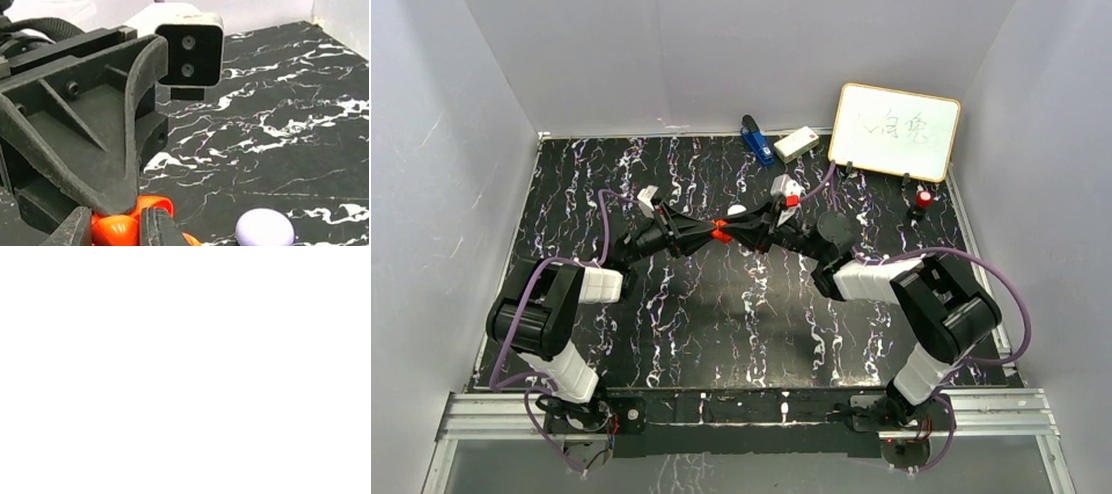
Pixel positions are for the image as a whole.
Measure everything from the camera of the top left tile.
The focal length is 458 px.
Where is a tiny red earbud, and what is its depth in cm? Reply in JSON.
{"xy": [127, 228], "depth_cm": 14.3}
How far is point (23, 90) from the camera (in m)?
0.196
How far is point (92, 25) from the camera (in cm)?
69.0
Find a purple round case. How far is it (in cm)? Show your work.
Pixel: (265, 232)
Edge pixels: (235, 233), (294, 233)
Size in pixels = 294 − 235 = 59 px
Real size ≈ 4.9 cm
Distance from the camera = focal length × real size ÷ size in pixels = 458 × 4.9 ÷ 59 = 38.0 cm
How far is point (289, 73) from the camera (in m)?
0.627
